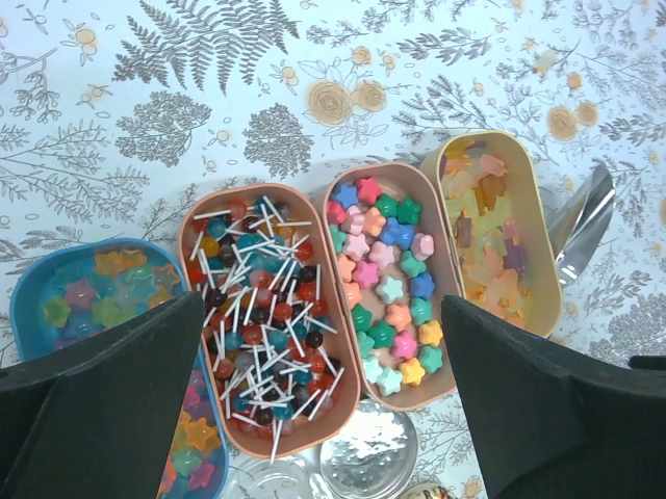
Q: The shiny metal scoop near x=579, y=226, length end to end?
A: 3.8 inches.
